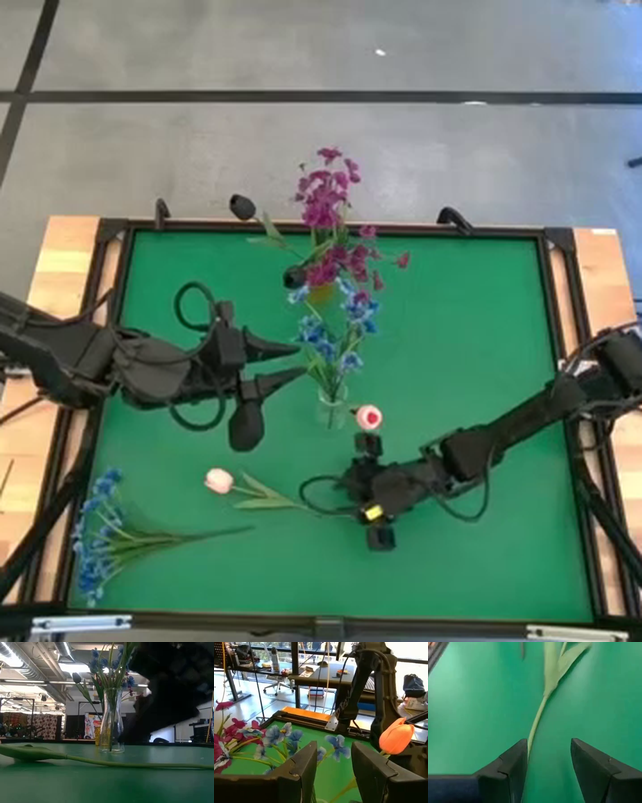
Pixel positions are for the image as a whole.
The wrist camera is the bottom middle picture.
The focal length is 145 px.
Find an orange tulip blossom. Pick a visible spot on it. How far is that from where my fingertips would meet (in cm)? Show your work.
Where the fingertips would meet: at (333, 749), depth ≈ 11.0 cm
Orange tulip blossom: at (397, 735), depth ≈ 17.3 cm
Ahead = object depth - fingertip depth = 17.3 - 11.0 = 6.3 cm
Right of the fingertips ≈ 8.3 cm
Down from the fingertips ≈ -0.5 cm
Straight-line distance = sqrt(ahead^2 + right^2 + down^2) = sqrt(6.3^2 + 8.3^2 + (-0.5)^2) = 10.4 cm
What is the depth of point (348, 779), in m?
0.481
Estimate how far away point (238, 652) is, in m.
2.251
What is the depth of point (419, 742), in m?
0.631
